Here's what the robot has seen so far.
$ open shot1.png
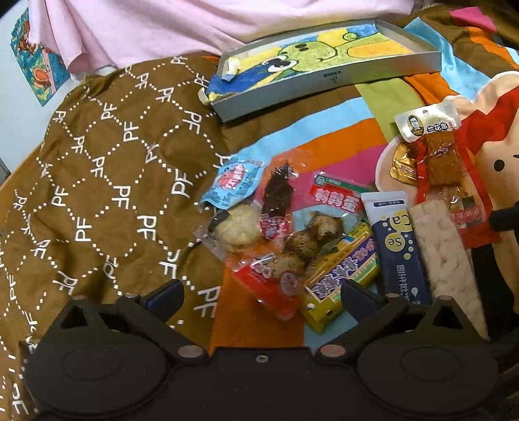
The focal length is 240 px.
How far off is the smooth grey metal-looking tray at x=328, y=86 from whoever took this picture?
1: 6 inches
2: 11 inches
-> 2: 11 inches
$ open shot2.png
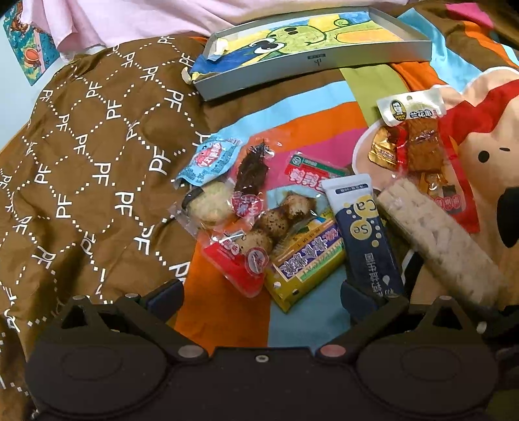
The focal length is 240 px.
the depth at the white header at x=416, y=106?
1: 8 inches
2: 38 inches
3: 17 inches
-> 1: 8 inches
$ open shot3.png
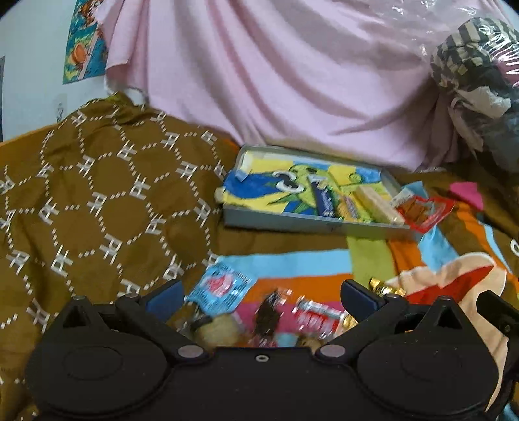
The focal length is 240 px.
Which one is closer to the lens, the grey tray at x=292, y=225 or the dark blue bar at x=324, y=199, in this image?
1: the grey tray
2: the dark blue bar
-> 1: the grey tray
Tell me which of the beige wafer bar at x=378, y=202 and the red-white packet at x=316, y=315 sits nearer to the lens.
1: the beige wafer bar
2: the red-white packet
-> 2: the red-white packet
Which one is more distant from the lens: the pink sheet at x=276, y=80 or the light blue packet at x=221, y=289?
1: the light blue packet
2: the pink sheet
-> 2: the pink sheet
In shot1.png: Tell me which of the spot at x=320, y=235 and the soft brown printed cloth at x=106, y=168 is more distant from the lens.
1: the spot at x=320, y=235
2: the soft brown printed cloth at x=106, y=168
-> 2: the soft brown printed cloth at x=106, y=168
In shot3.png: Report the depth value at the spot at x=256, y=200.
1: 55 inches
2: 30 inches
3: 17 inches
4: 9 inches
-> 3: 17 inches
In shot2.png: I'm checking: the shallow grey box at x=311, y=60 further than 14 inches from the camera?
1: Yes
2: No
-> 2: No
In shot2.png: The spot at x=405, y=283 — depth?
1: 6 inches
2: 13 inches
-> 1: 6 inches
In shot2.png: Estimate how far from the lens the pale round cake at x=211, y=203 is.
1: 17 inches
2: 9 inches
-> 2: 9 inches
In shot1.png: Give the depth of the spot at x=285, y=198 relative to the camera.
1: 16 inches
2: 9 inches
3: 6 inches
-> 2: 9 inches
